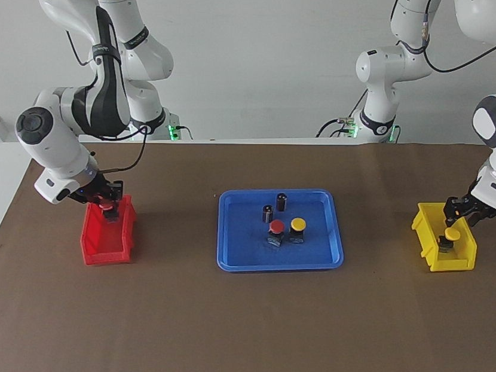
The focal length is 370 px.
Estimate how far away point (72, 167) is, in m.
0.743
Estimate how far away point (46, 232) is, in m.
1.026
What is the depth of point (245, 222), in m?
1.055
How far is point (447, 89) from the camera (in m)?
1.847
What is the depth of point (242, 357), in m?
0.840
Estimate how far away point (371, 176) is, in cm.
116.8
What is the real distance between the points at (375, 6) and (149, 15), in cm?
92.0
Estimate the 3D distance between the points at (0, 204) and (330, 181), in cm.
98.7
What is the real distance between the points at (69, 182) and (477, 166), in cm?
119.9
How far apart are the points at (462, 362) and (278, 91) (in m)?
1.418
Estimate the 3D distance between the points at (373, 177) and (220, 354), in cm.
70.6
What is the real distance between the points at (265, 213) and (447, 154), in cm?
67.0
